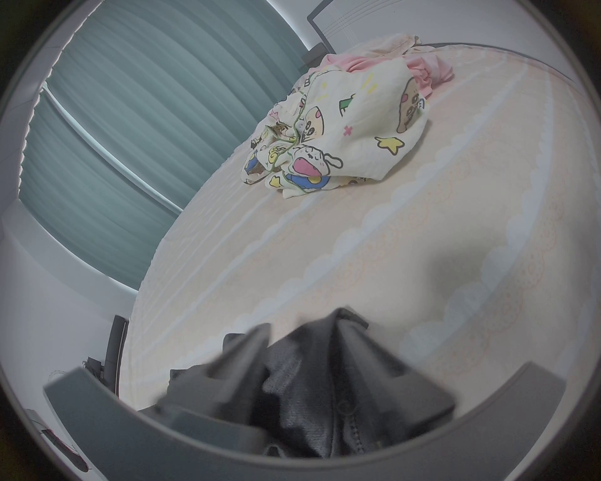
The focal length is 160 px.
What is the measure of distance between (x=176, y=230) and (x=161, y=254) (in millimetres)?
181

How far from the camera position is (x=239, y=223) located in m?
0.247

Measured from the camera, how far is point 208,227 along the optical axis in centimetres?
34.7

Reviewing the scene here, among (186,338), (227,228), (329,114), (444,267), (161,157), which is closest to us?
(444,267)

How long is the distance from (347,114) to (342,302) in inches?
5.12

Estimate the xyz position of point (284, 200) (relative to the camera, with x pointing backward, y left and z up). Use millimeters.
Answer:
(-202, 20, 51)

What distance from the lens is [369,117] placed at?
96 millimetres

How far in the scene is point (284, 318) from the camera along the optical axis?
11.4cm

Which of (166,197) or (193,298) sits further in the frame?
(166,197)

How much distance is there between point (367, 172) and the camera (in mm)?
116

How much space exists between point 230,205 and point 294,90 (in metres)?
0.279

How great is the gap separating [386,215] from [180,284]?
0.377 metres

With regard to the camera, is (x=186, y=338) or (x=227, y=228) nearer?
(x=186, y=338)

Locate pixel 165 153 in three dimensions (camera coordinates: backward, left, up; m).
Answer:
(-1.010, 1.126, 0.724)

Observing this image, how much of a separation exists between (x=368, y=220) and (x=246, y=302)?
131mm

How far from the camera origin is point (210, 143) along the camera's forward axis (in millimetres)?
1114

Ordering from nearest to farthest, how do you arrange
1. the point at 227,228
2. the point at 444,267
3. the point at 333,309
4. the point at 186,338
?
the point at 444,267
the point at 333,309
the point at 186,338
the point at 227,228

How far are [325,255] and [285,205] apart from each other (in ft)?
0.306

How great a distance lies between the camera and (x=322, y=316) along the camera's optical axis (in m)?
0.098

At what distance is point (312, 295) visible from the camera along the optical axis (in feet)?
0.366

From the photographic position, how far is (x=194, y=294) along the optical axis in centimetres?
22.2

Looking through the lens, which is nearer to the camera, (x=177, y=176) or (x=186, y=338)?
(x=186, y=338)

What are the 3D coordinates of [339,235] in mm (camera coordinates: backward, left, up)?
(-125, -30, 4)
